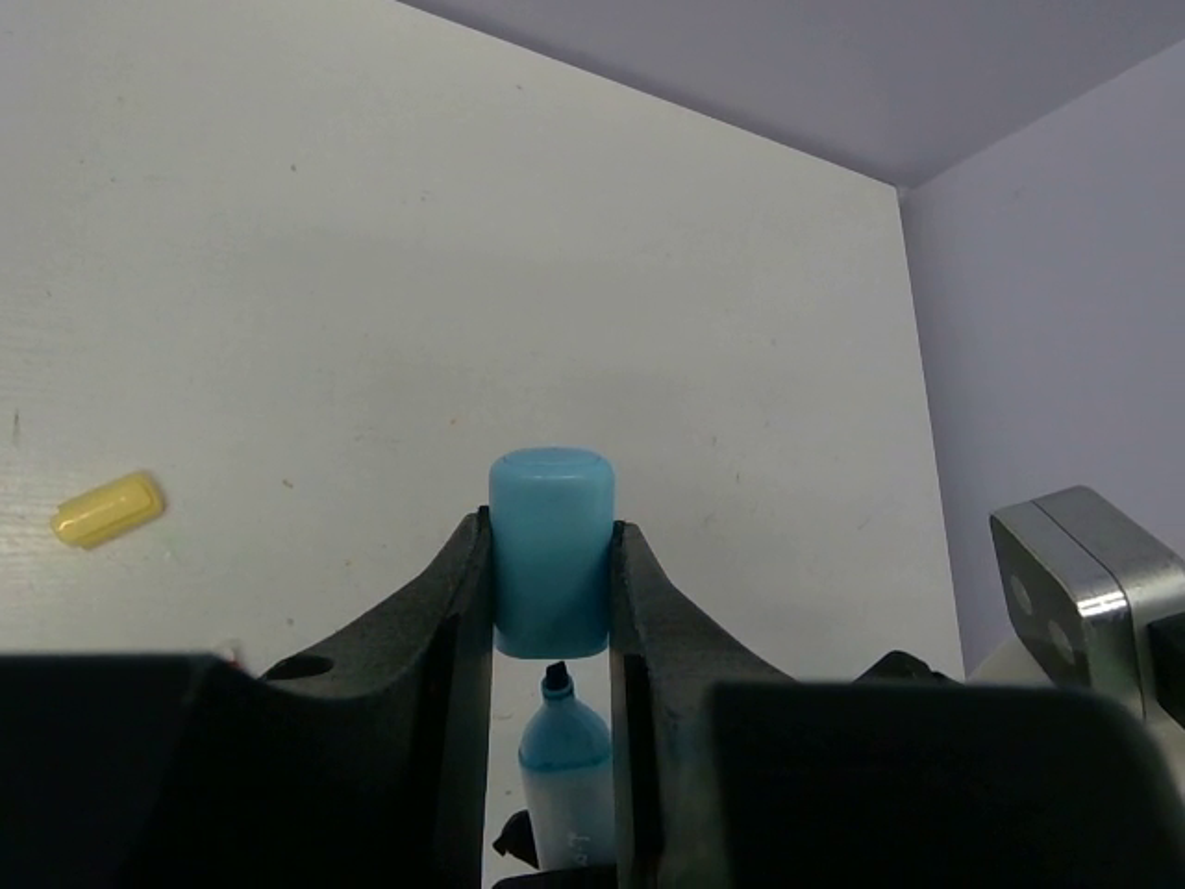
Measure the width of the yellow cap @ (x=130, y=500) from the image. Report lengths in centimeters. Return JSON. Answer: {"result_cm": 2.5}
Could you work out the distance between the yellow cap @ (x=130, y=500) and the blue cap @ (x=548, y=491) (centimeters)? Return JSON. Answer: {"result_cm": 31.0}
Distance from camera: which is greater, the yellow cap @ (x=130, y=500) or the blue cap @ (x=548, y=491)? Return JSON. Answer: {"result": "yellow cap"}
